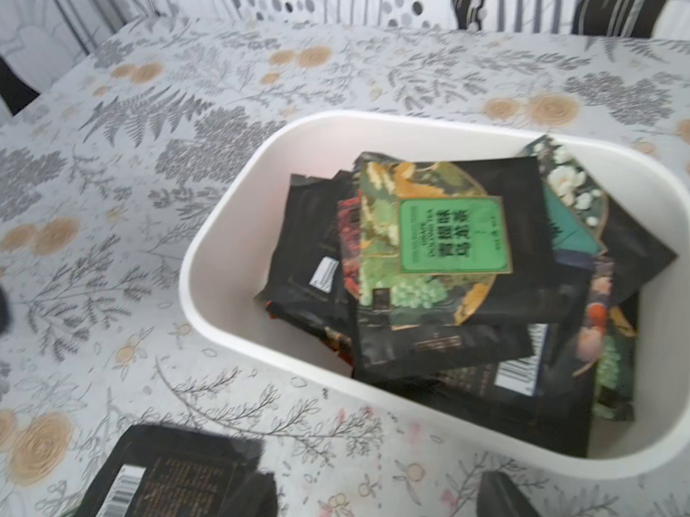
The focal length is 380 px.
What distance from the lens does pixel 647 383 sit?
0.517 feet

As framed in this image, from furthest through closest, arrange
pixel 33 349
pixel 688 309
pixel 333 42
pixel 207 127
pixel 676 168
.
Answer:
pixel 333 42, pixel 207 127, pixel 33 349, pixel 676 168, pixel 688 309

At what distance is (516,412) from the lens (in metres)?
0.158

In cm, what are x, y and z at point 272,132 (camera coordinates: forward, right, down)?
(38.1, -6.8, -11.3)

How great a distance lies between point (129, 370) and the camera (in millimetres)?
264

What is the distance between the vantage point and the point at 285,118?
0.389 meters

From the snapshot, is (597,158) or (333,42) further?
(333,42)

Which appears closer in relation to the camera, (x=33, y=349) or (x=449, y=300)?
(x=449, y=300)

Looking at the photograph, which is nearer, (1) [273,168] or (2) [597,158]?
(2) [597,158]

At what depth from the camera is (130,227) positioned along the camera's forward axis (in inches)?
13.62

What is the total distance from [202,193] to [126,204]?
0.239 feet

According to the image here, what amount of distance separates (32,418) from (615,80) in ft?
1.655

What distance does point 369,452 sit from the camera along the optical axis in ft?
0.659

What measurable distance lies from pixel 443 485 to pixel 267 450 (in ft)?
0.321

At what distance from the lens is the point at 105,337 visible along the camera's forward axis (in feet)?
0.933

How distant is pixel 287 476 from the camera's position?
0.204m

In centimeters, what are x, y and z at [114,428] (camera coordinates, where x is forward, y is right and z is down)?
(24.3, -14.1, 9.8)

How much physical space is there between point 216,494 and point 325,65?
388 mm

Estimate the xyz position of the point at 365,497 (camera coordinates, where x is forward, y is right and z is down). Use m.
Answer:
(0.189, 0.011, 0.114)

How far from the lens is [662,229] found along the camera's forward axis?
0.583 feet

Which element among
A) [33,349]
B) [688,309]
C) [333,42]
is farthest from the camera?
[333,42]

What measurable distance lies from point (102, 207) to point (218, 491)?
0.275m

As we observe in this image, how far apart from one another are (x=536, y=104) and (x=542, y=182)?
165 mm
